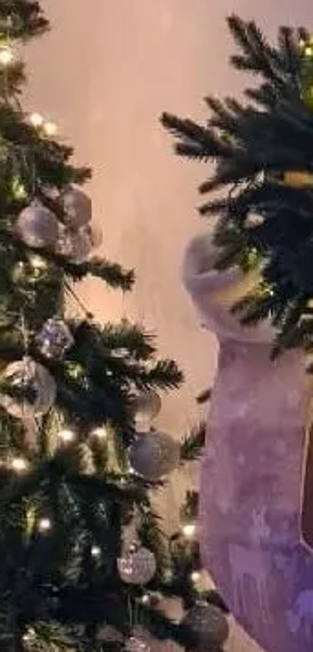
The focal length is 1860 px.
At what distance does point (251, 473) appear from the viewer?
2.50 m

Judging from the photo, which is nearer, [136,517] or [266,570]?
[266,570]

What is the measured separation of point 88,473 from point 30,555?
0.75 ft

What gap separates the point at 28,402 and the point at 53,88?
96cm

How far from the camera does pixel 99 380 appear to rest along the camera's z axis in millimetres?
2910

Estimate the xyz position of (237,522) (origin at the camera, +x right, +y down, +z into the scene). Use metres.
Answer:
(0.11, 0.27, 2.52)

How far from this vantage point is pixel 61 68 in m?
3.53

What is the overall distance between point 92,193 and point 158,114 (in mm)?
238

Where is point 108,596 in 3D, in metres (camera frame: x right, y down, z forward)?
(-0.08, 0.43, 2.96)

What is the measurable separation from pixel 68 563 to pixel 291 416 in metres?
0.56

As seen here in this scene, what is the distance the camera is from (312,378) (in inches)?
97.1

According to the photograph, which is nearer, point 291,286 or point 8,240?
point 291,286

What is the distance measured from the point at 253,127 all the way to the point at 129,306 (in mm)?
1107

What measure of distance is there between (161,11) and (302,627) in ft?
4.22

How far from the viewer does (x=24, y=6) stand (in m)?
2.90

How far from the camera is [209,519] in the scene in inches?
101

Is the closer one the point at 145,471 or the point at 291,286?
the point at 291,286

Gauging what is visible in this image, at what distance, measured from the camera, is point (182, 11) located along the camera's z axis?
3.26 metres

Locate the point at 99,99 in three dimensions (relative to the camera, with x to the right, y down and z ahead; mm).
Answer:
(-105, -420, 3453)

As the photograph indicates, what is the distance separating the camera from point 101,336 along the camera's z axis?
9.64 ft

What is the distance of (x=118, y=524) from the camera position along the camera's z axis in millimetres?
2905
